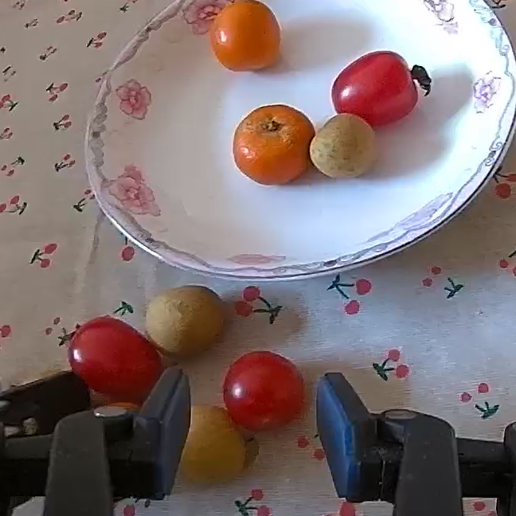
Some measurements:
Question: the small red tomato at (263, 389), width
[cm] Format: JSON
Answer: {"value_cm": 2.8}

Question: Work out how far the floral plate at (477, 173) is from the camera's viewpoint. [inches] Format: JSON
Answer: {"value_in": 7.6}

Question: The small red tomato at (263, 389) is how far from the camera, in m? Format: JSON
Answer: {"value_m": 0.192}

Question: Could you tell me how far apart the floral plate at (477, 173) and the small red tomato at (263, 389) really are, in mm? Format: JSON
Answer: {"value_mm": 103}

